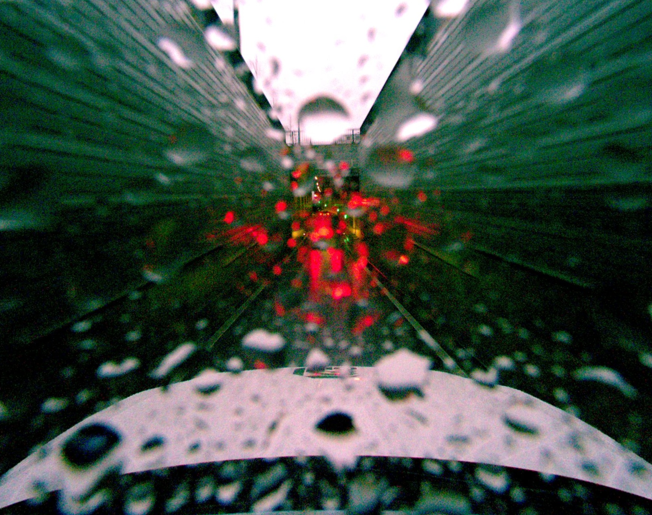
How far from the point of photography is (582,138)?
12.4 ft

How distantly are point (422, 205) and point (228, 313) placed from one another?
5898 millimetres

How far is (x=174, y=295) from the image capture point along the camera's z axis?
5916 millimetres

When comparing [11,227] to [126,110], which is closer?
[11,227]

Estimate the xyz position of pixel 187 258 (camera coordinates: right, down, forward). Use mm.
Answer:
(-2262, -1, 6317)

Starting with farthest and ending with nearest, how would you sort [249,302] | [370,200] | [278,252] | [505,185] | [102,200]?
[370,200], [278,252], [249,302], [505,185], [102,200]

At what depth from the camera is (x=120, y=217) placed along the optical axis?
14.1ft

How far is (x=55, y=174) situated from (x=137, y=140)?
1559 mm

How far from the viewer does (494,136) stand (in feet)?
18.7

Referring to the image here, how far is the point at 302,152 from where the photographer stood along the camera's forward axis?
26891 mm

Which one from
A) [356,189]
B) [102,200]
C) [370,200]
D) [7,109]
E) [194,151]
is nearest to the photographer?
[7,109]

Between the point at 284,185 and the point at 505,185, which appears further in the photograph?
the point at 284,185

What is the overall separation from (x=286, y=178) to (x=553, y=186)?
2065 centimetres

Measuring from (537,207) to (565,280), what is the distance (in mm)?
926

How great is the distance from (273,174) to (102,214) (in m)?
14.0

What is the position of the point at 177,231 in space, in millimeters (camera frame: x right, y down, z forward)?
(-2283, -398, 5887)

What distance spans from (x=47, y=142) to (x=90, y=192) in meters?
0.69

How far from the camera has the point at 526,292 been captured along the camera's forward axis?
17.0ft

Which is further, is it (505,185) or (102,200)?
(505,185)

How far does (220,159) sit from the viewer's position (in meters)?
8.46

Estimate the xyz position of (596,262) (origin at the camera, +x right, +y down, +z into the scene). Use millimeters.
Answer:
(2597, 37, 3822)

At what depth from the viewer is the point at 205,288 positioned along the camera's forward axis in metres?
7.31

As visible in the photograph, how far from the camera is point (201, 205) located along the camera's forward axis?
713cm
